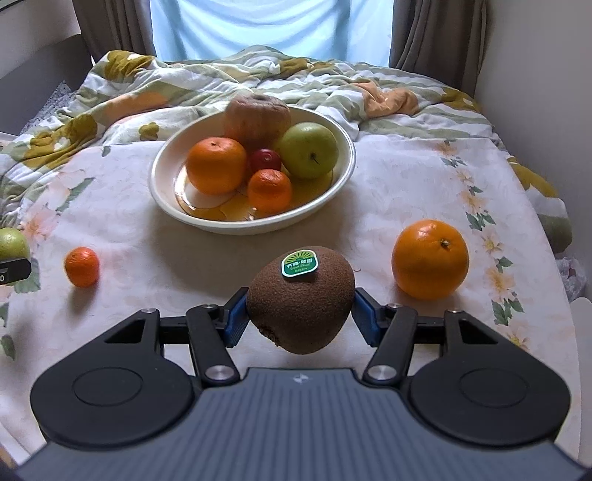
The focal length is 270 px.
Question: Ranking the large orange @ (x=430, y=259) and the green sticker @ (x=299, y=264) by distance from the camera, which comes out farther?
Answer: The large orange is farther.

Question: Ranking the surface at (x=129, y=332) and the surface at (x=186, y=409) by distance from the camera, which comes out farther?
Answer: The surface at (x=129, y=332) is farther.

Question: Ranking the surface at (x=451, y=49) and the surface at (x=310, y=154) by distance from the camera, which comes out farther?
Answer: The surface at (x=451, y=49) is farther.

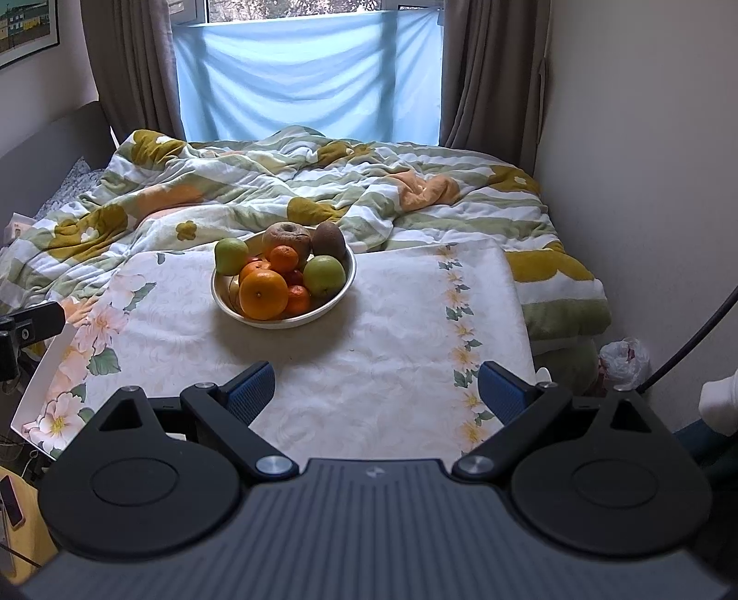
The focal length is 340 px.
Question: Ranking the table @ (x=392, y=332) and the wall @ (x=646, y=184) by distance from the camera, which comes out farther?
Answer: The wall is farther.

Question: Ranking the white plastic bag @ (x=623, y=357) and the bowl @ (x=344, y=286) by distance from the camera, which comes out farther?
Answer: The white plastic bag is farther.

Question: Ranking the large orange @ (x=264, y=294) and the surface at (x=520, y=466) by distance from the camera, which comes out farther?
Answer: The large orange @ (x=264, y=294) is farther.

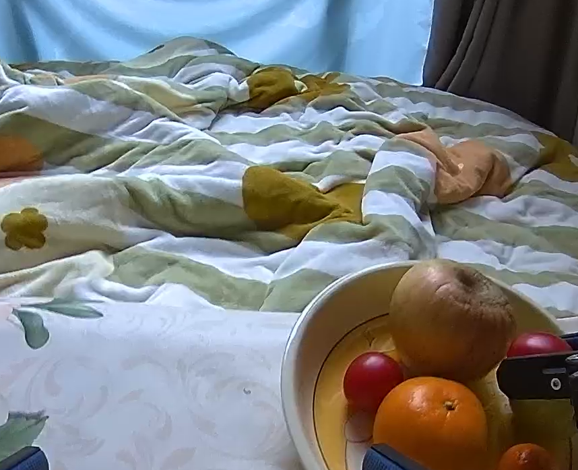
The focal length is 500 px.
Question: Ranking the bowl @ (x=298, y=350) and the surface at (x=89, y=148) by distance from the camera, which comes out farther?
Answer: The surface at (x=89, y=148) is farther.

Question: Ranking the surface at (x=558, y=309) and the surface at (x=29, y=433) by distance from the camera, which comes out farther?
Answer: The surface at (x=558, y=309) is farther.

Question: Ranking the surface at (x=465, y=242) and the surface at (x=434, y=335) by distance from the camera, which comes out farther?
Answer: The surface at (x=465, y=242) is farther.

